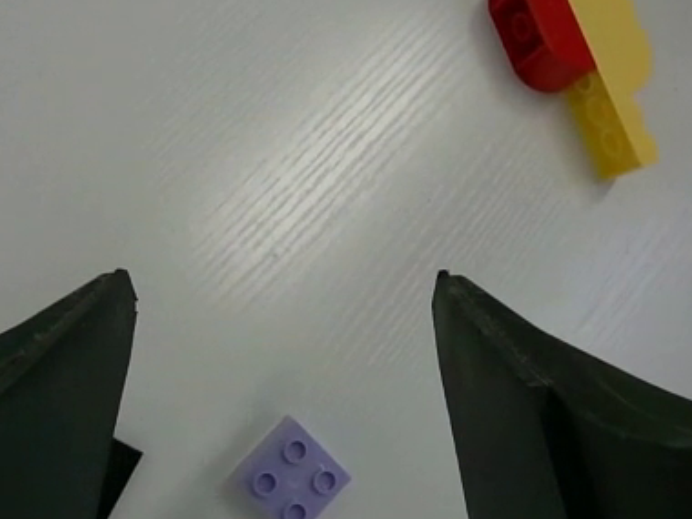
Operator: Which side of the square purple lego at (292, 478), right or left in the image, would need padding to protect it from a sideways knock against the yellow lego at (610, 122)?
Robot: right
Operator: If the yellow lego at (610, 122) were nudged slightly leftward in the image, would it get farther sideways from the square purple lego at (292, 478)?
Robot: no
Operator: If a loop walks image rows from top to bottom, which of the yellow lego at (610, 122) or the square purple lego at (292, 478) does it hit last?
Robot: the square purple lego
